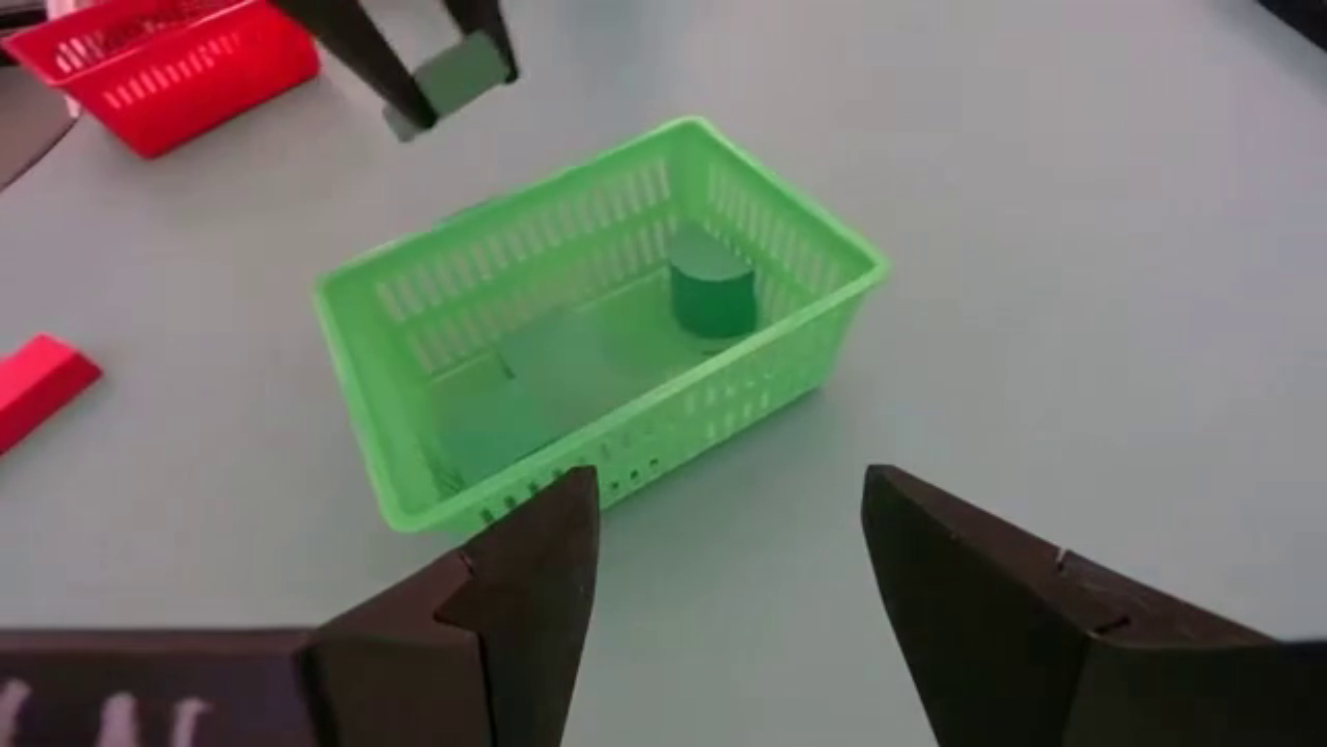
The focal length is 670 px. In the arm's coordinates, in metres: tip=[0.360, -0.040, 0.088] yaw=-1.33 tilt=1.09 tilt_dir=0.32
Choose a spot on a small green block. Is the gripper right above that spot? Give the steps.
Small green block: pixel (500, 428)
Going straight down, the gripper lands at: (753, 677)
Gap right in the picture ~ -0.069 m
Gap up in the picture ~ 0.062 m
Picture right, in the arm's axes = (cos(yaw), sin(yaw)) = (cos(-1.33), sin(-1.33)) = (0.238, -0.971)
Picture up, in the arm's axes = (-sin(yaw), cos(yaw)) = (0.971, 0.238)
Move = gap right * picture right + gap up * picture up = -0.069 * (0.238, -0.971) + 0.062 * (0.971, 0.238) = (0.044, 0.082) m
Goal = tip + move = (0.360, -0.040) + (0.044, 0.082) = (0.404, 0.042) m
Distance to move = sqrt(0.044**2 + 0.082**2) = 0.093 m
Lined up (within 0.02 m)? 0.093 >= 0.02, so no
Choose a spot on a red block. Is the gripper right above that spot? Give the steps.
Red block: pixel (48, 372)
Going straight down, the gripper lands at: (753, 677)
Gap right in the picture ~ -0.274 m
Gap up in the picture ~ 0.120 m
Picture right, in the arm's axes = (cos(yaw), sin(yaw)) = (cos(-1.33), sin(-1.33)) = (0.238, -0.971)
Picture up, in the arm's axes = (-sin(yaw), cos(yaw)) = (0.971, 0.238)
Move = gap right * picture right + gap up * picture up = -0.274 * (0.238, -0.971) + 0.120 * (0.971, 0.238) = (0.051, 0.295) m
Goal = tip + move = (0.360, -0.040) + (0.051, 0.295) = (0.411, 0.255) m
Distance to move = sqrt(0.051**2 + 0.295**2) = 0.299 m
Lined up (within 0.02 m)? 0.299 >= 0.02, so no
